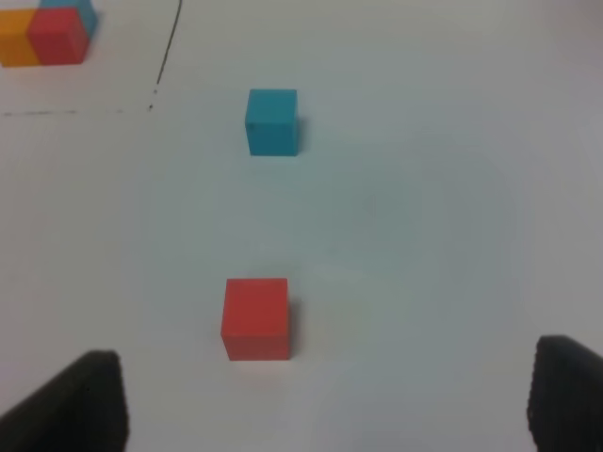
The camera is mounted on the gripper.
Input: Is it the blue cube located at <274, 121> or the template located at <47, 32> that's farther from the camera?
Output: the template
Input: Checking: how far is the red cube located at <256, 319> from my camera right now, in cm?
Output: ~34.4 centimetres
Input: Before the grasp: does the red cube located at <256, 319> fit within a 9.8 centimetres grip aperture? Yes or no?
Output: yes
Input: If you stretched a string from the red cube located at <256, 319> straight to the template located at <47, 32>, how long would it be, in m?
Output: ~0.368 metres
